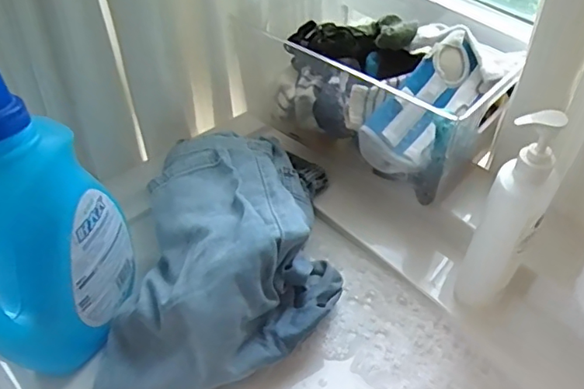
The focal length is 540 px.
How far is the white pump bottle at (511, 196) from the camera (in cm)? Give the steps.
Edge pixels: (552, 109), (478, 307)
Physical size: about 21.1 cm
Size in the image = sqrt((552 - 478)^2 + (307 - 109)^2) = 211 px
Depth = focal length * physical size / size in the image = 540 * 21.1 / 211 = 54.0 cm
